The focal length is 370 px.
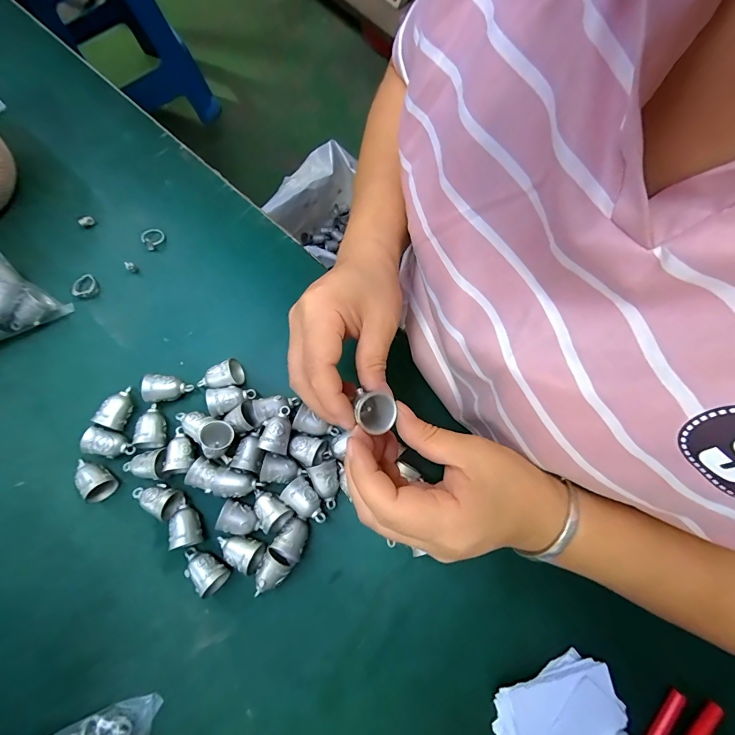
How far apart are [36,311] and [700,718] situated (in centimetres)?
61.6

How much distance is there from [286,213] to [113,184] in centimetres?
34.3

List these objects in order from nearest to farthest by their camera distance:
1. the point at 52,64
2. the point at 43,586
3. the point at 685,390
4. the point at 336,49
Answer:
the point at 685,390 → the point at 43,586 → the point at 52,64 → the point at 336,49

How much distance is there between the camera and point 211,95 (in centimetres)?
117.4

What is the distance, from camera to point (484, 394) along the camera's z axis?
0.810 ft

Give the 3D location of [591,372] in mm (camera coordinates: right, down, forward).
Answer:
(105, 3, 175)

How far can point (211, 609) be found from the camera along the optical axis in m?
0.291

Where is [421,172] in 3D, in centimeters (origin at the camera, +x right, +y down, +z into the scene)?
(3.5, -12.6, 24.1)

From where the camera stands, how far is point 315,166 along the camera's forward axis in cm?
69.0

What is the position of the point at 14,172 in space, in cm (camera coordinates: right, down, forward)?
(-35.0, -19.3, 37.0)

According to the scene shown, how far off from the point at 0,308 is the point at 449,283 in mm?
378

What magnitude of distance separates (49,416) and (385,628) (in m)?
0.340

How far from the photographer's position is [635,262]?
0.152 meters

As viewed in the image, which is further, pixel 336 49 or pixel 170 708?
pixel 336 49

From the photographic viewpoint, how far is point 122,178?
387 millimetres

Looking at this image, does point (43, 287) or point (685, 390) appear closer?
point (685, 390)

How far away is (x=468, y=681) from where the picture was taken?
0.903ft

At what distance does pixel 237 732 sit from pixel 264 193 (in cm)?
137.0

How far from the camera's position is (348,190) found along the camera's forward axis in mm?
793

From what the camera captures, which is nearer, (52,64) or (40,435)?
(40,435)

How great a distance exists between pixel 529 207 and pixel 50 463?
416mm

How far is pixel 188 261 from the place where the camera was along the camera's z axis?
1.196 ft

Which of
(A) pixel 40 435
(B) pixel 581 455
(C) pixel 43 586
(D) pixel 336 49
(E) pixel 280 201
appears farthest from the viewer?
(D) pixel 336 49
